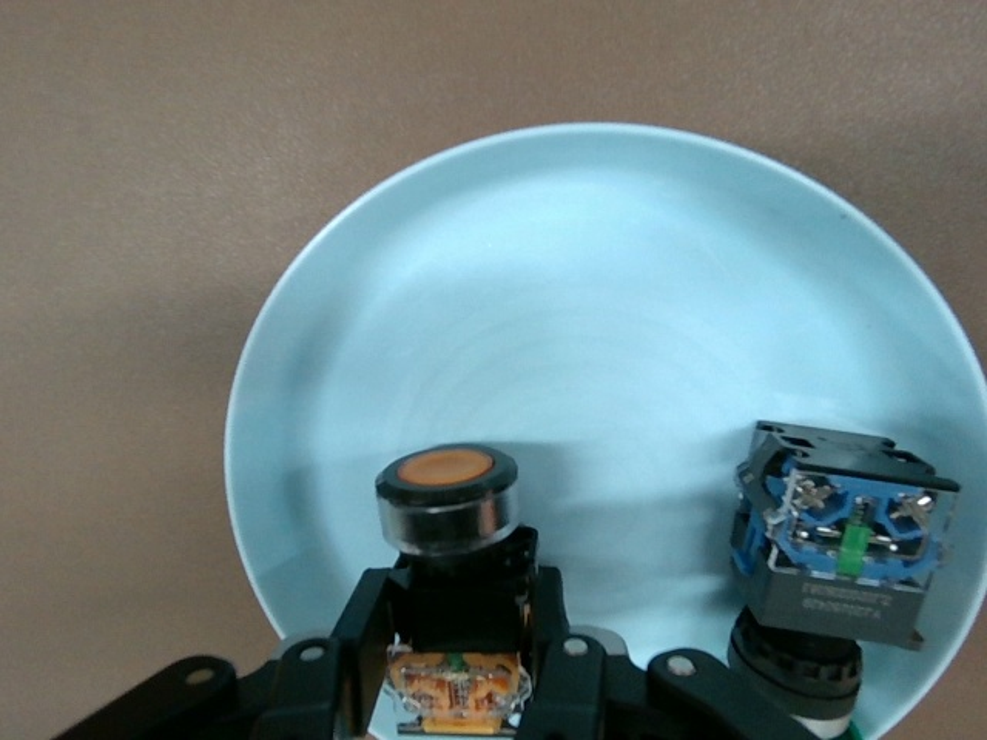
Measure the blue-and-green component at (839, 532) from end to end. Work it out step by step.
Real span: about 4.5 cm
Endpoints: (822, 633), (856, 434)
Span in the image = sqrt((856 - 822)^2 + (633 - 434)^2) = 202 px
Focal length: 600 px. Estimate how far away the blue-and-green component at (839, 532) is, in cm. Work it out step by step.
Depth = focal length * real span / span in the image = 600 * 4.5 / 202 = 13.4 cm
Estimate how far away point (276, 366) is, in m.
0.154
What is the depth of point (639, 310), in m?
0.143
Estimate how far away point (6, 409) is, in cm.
19.1
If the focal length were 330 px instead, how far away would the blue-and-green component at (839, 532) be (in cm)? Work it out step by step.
Depth = focal length * real span / span in the image = 330 * 4.5 / 202 = 7.4 cm
